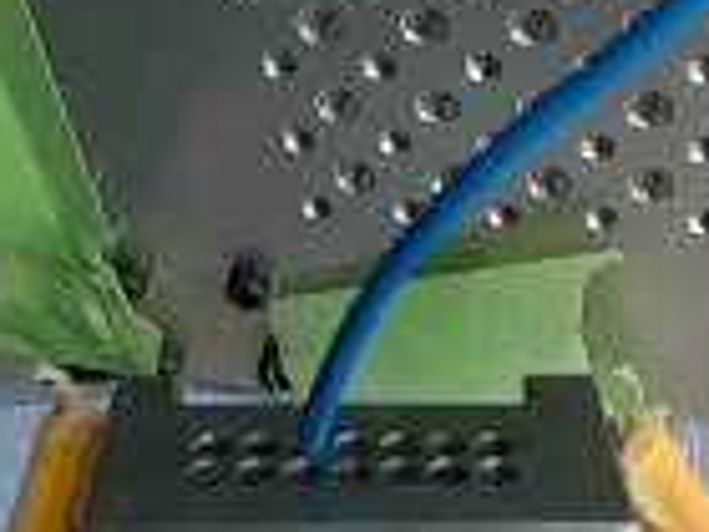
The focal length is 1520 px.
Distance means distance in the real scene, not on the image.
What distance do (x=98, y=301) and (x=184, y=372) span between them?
0.032m

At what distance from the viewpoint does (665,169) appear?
0.974ft

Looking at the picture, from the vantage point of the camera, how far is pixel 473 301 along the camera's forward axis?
1.087ft

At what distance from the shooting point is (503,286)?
1.072 ft

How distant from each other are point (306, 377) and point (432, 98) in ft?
0.284

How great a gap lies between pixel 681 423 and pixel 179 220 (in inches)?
4.96

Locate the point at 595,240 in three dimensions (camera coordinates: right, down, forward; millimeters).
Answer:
(50, -5, 317)

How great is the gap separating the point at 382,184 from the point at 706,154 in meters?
0.066

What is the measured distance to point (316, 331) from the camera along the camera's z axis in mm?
349

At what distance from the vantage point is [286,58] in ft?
0.979

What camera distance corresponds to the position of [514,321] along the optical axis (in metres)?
0.328

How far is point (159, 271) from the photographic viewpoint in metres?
0.354

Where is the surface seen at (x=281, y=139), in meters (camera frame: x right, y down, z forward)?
(-0.015, -0.026, 0.312)

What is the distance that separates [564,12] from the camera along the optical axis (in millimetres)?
272

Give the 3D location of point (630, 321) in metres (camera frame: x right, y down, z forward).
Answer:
(0.060, 0.012, 0.334)

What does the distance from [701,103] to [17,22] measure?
134mm

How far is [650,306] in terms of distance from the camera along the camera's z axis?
329 mm
